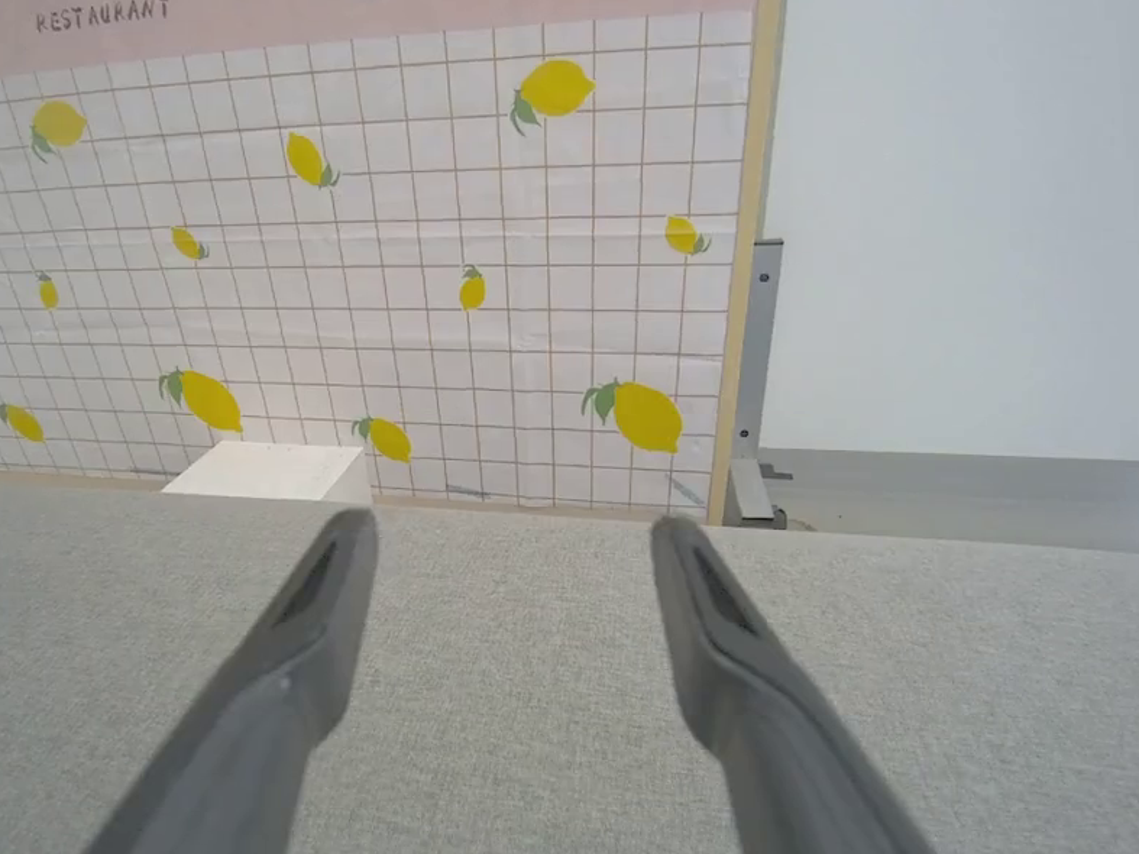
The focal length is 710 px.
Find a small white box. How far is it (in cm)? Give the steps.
Position in the image: (248, 469)
Edges: (190, 466), (366, 476)
Apparent size = √((366 − 190)² + (476 − 466)²) = 176 px
Real size ≈ 24.1 cm
Distance from the camera = focal length × real size ÷ apparent size = 710 × 24.1 ÷ 176 = 97.2 cm
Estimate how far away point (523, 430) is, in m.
0.908
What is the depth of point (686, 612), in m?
0.089
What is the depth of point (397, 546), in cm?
37.2
